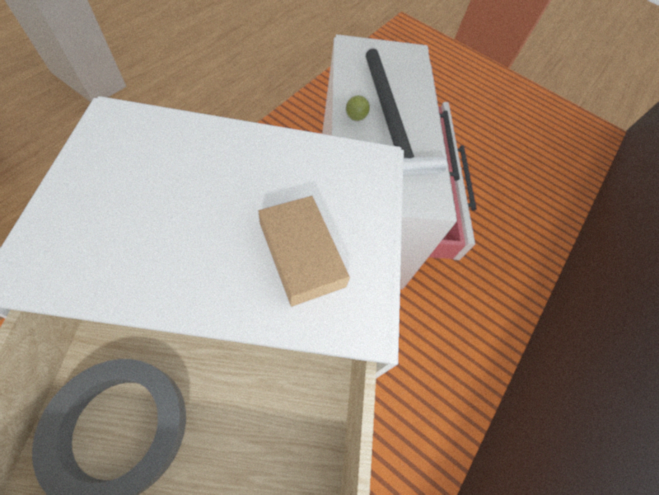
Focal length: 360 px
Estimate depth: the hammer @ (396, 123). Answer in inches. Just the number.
22.7
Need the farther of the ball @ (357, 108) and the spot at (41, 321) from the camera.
ball @ (357, 108)
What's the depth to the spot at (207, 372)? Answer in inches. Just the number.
13.7
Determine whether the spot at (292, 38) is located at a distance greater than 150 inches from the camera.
no
